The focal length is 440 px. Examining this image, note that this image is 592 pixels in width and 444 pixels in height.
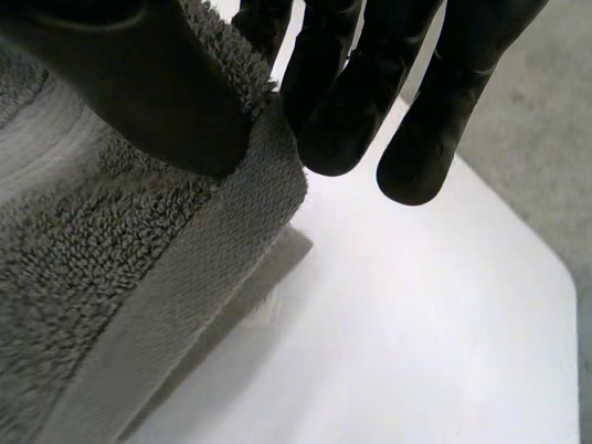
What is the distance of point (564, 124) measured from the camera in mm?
561

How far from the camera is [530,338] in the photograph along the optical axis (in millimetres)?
448

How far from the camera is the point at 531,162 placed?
599mm

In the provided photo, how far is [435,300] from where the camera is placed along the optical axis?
0.38m

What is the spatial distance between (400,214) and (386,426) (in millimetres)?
220

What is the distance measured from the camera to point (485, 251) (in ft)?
1.64

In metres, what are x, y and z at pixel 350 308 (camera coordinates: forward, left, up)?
(0.310, -0.038, -0.061)

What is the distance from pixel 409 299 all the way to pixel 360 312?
0.205ft

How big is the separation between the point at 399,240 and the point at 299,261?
131mm

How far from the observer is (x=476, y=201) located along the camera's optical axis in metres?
0.59

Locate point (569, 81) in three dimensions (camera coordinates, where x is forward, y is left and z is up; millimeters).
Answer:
(539, -334, 172)

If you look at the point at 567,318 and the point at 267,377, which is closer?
the point at 267,377

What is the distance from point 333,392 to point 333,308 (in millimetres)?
57

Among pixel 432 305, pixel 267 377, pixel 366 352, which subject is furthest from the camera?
pixel 432 305

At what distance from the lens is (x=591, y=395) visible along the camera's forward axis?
70.1 cm

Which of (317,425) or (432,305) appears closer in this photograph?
(317,425)

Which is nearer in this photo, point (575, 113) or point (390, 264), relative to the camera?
point (390, 264)

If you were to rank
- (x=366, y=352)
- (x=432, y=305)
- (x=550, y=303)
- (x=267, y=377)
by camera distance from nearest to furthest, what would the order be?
1. (x=267, y=377)
2. (x=366, y=352)
3. (x=432, y=305)
4. (x=550, y=303)

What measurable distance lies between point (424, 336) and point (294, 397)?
0.14m

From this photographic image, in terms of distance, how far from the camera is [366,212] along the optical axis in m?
0.41

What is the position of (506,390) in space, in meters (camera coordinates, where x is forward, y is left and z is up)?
(0.373, -0.174, -0.140)

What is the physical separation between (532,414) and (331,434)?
0.23 metres

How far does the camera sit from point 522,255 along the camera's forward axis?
1.833ft
